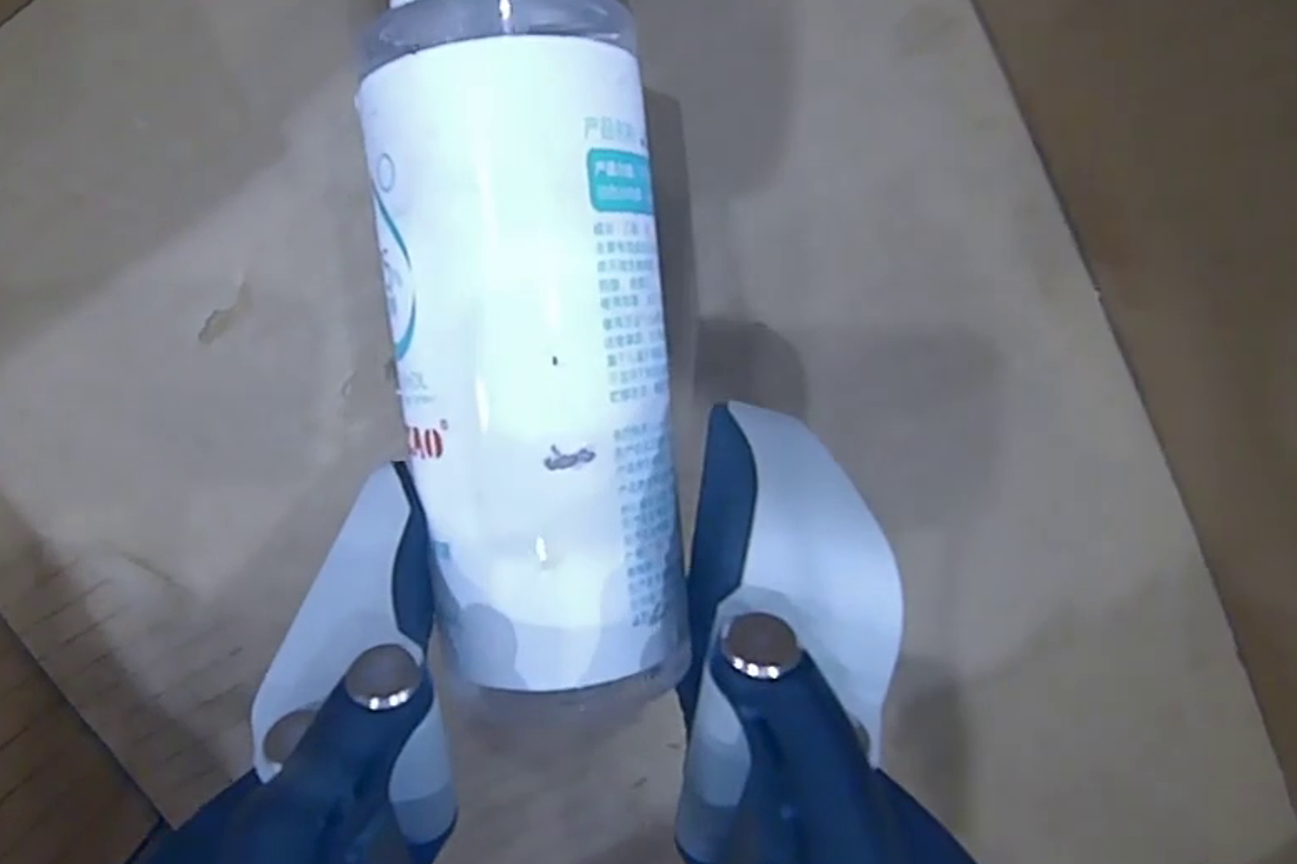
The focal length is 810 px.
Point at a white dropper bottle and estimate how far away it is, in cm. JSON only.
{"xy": [497, 76], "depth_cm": 8.6}
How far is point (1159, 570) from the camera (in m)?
0.153
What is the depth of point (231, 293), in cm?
14.6
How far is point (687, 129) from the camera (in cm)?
13.7
